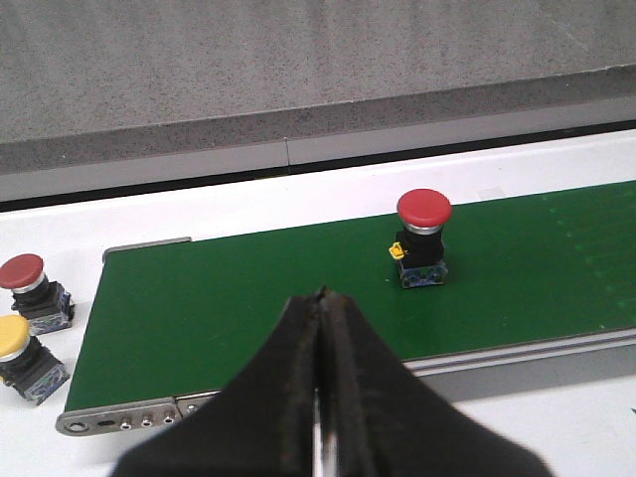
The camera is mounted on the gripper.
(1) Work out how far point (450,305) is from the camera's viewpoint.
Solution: around 0.368 m
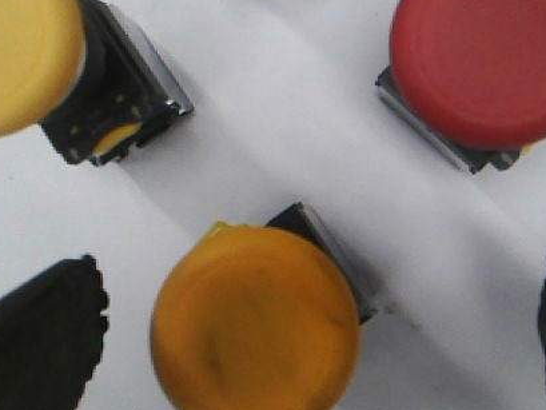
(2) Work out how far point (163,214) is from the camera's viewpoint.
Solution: around 0.199 m
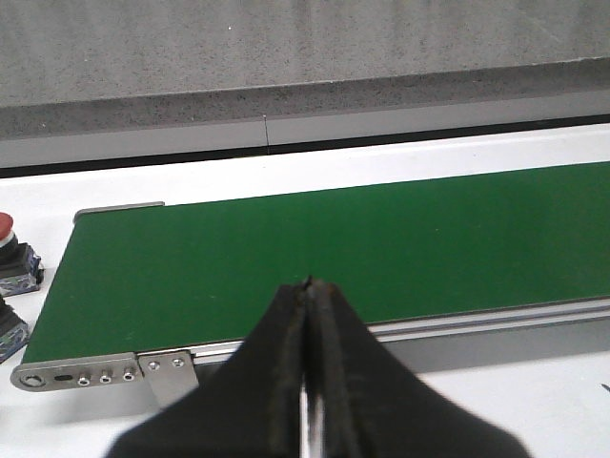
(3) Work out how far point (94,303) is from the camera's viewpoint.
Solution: around 0.341 m
